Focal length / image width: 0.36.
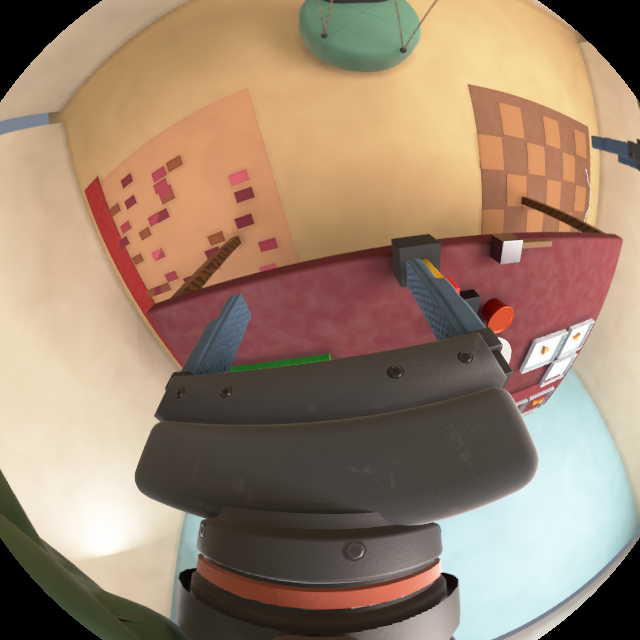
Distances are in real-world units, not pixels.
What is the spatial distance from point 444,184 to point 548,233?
686 mm

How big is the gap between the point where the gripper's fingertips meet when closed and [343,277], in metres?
0.379

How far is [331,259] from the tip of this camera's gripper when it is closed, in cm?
38.9

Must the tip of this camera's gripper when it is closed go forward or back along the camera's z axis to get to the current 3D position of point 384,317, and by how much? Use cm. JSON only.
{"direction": "forward", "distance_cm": 43.3}

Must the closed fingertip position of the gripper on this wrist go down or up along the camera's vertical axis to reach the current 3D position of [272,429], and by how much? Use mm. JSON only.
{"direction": "down", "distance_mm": 48}

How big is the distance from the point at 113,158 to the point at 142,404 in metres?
1.738

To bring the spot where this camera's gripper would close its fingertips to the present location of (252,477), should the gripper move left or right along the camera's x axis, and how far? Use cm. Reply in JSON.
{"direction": "left", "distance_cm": 1.7}

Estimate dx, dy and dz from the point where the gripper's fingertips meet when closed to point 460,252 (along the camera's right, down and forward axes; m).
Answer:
(0.329, -0.139, 0.314)

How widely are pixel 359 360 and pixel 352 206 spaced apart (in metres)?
1.164

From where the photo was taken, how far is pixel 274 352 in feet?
2.189

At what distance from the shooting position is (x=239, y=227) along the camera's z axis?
1119 mm

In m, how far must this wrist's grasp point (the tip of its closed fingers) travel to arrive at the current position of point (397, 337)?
0.525

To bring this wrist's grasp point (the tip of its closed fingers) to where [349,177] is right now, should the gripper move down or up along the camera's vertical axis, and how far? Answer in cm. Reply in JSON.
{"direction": "up", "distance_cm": 66.5}

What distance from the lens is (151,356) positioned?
5.120 ft

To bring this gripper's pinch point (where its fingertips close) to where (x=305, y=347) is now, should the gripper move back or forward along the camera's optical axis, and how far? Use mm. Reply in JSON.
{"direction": "forward", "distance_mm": 501}

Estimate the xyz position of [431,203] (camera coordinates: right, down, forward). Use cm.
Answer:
(58.5, -61.1, 102.2)

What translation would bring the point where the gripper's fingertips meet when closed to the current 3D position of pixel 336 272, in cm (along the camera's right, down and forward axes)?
(3.4, -8.5, 36.0)

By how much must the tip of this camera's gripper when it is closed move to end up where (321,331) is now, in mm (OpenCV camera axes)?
(2, 51, 464)

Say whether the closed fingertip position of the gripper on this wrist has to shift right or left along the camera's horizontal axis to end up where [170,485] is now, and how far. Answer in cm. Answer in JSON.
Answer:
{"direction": "left", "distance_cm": 4.1}

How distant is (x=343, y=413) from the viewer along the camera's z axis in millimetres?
52
